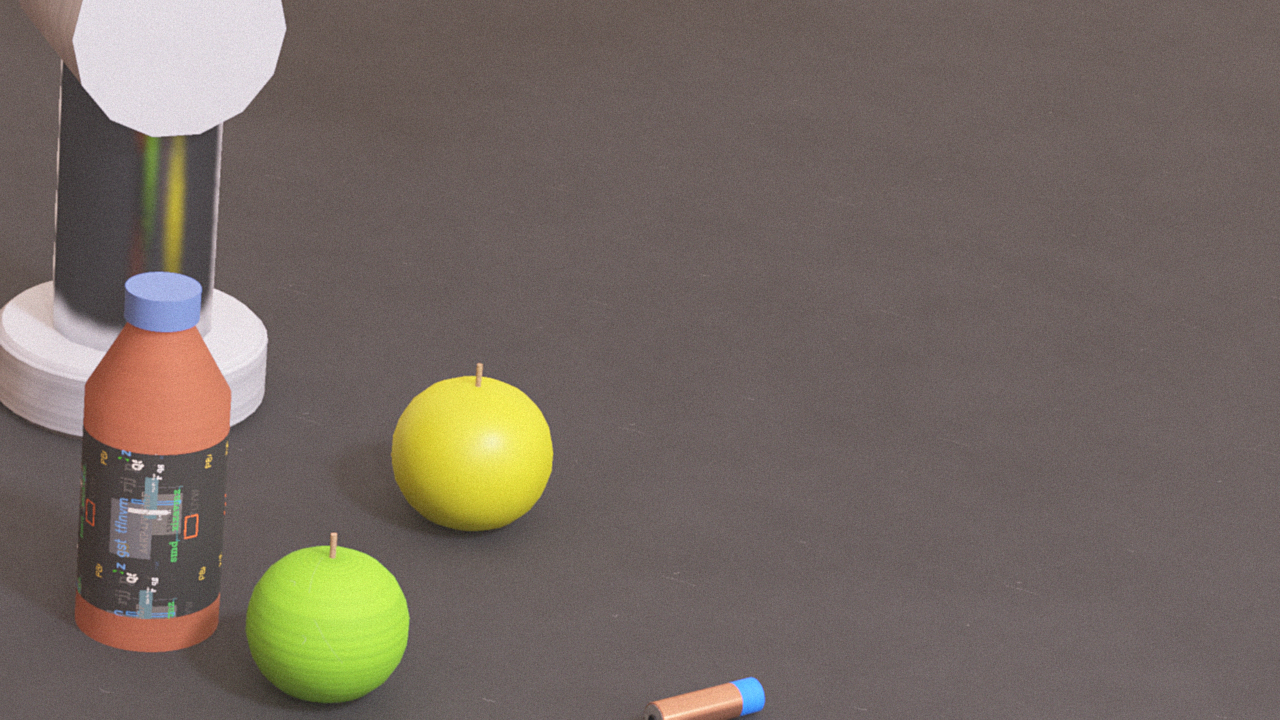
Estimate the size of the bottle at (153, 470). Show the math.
True size ≈ 15.5 cm
Edge pixels: (145, 651), (163, 272)
Size in the image = √((163 − 145)² + (651 − 272)²) = 379 px
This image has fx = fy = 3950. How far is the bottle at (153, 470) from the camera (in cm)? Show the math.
Distance = focal length × true size / size in the image = 3950 × 15.5 / 379 = 161.5 cm
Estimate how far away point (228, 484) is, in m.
1.750
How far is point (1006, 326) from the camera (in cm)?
200.3
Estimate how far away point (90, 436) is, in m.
1.576
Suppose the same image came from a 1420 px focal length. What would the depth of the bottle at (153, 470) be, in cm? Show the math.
Distance = focal length × true size / size in the image = 1420 × 15.5 / 379 = 58.1 cm
